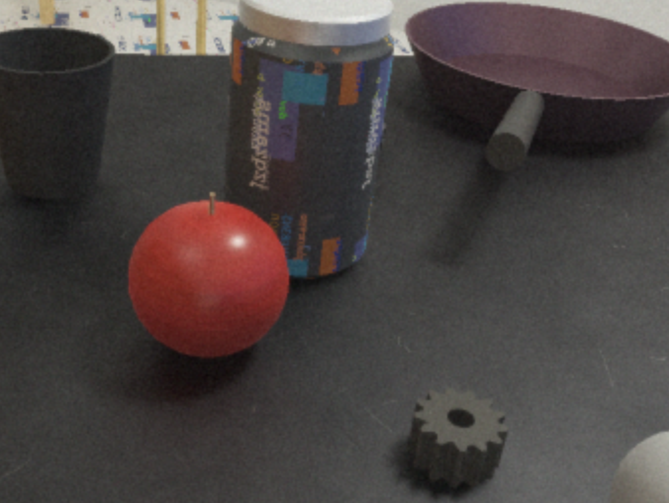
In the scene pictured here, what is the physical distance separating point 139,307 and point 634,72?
1.864ft

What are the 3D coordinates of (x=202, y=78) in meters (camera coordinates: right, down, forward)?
(-0.109, -0.143, 0.730)

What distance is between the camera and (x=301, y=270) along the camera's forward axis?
47.8 centimetres

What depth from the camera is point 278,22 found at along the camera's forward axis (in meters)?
0.41

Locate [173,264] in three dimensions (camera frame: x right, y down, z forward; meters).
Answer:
(-0.070, 0.006, 0.382)

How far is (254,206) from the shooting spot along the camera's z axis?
46.5 centimetres

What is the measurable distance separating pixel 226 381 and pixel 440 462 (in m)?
0.10

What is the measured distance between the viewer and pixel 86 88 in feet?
1.64

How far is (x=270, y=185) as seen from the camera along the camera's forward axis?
0.45m

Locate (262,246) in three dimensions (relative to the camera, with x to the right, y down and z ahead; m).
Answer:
(-0.032, -0.002, 0.397)

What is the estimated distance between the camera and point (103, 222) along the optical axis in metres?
0.52

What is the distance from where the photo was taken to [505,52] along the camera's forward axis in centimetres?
84.8

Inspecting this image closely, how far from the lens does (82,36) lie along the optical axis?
1.790ft

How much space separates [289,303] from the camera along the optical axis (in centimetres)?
46.7
